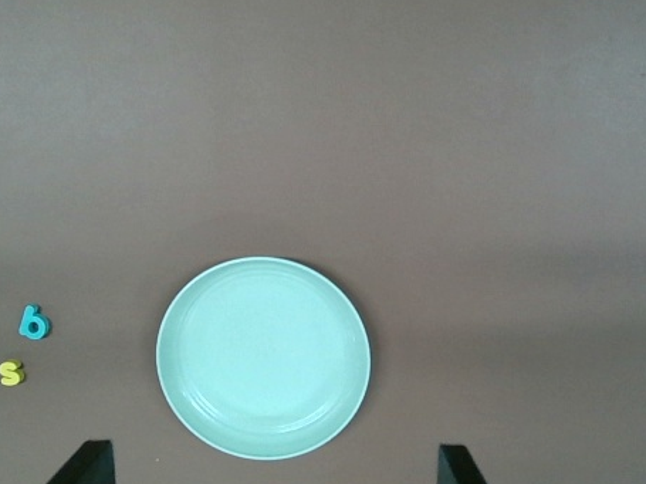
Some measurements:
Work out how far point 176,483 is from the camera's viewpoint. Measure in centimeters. 55.4 cm
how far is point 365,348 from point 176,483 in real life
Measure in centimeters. 24.8 cm
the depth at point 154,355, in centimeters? 53.2 cm
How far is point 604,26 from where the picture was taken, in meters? 0.471 m
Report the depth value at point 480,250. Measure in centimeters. 50.4 cm
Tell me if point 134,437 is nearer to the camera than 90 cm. yes
